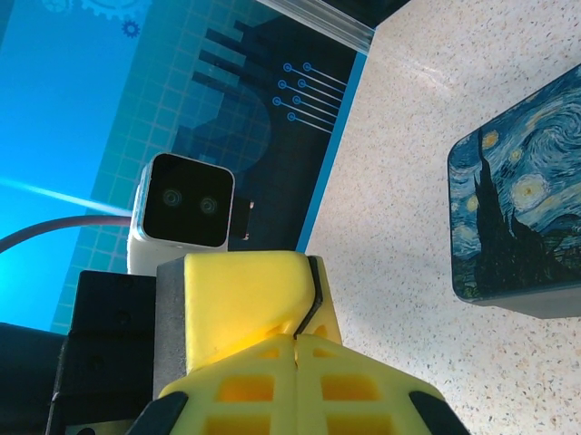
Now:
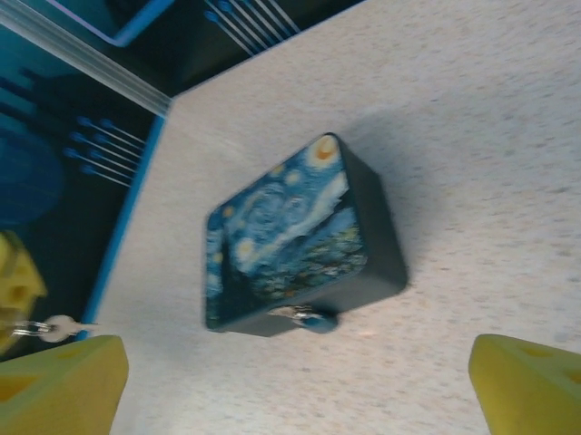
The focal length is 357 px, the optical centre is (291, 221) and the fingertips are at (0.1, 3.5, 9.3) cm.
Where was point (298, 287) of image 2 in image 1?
out of view
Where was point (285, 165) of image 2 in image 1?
out of view
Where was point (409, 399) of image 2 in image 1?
out of view
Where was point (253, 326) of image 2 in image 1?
[538, 303]
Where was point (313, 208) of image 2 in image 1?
out of view
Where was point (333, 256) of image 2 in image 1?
out of view
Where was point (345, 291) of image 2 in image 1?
out of view
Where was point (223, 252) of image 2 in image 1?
[480, 196]
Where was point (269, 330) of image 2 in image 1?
[557, 311]
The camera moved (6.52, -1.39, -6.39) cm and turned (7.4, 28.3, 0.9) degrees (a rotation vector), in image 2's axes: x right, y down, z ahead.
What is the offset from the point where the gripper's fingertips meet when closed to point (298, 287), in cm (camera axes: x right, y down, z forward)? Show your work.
Same point in image 1: out of view, so can't triangulate
Depth ~ 26.2 cm
Right of the camera = (x - centre x) * depth / focal length = (298 - 291) * 26.2 / 357 = 0.5 cm
Down from the camera = (y - centre y) * depth / focal length = (287 - 221) * 26.2 / 357 = 4.8 cm
From the fingertips = (right, down, depth) - fingertips = (0.5, 4.8, 26.2) - (0.1, 3.5, 9.3) = (0.4, 1.3, 16.9) cm
Would the fingertips close on that exact spot? no
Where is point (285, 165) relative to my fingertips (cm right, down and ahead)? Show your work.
Same point in image 1: out of view, so can't triangulate
Depth ~ 31.9 cm
Right of the camera = (x - centre x) * depth / focal length = (285 - 291) * 31.9 / 357 = -0.5 cm
Down from the camera = (y - centre y) * depth / focal length = (165 - 221) * 31.9 / 357 = -5.0 cm
From the fingertips = (right, down, depth) - fingertips = (-0.5, -5.0, 31.9) - (0.1, 3.5, 9.3) = (-0.6, -8.5, 22.6) cm
Would the fingertips close on that exact spot? no
